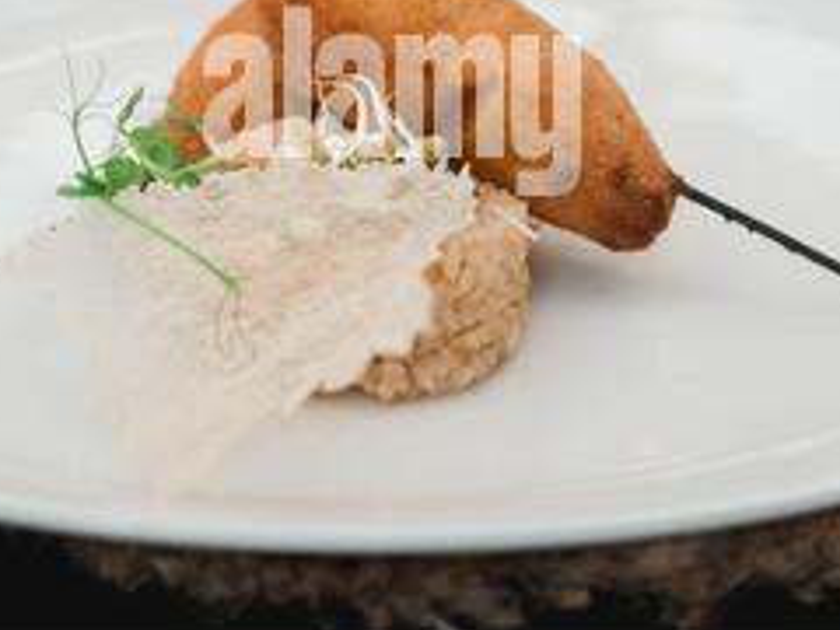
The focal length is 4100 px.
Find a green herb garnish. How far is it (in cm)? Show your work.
Location: (134, 169)
Opposite edges: (68, 61), (239, 288)
Size in pixels = √((239 - 68)² + (288 - 61)²) = 284 px
Real size ≈ 4.7 cm
Distance from the camera = focal length · real size / size in pixels = 4100 · 4.7 / 284 = 67.9 cm
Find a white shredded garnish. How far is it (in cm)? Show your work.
Location: (337, 134)
Opposite edges: (204, 141), (439, 138)
Size in pixels = √((439 - 204)² + (141 - 138)²) = 235 px
Real size ≈ 3.9 cm
Distance from the camera = focal length · real size / size in pixels = 4100 · 3.9 / 235 = 68.0 cm
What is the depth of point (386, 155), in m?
0.676
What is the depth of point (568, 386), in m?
0.661
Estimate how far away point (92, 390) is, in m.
0.648
